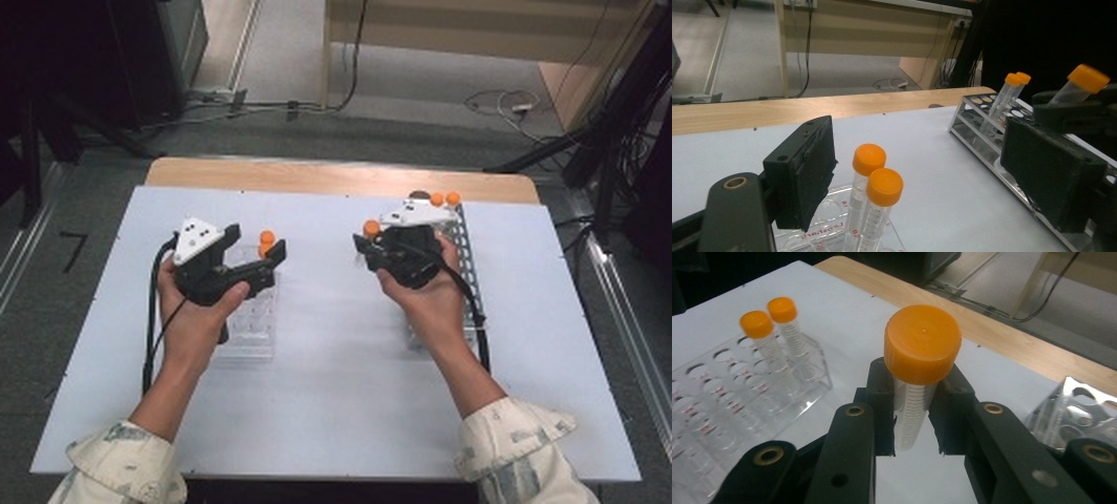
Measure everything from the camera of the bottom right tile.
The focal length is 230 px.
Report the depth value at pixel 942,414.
8.1 centimeters, roughly.
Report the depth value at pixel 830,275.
43.5 centimeters, roughly.
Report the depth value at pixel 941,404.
8.2 centimeters, roughly.
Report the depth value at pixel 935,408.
8.7 centimeters, roughly.
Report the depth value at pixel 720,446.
18.8 centimeters, roughly.
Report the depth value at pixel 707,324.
33.7 centimeters, roughly.
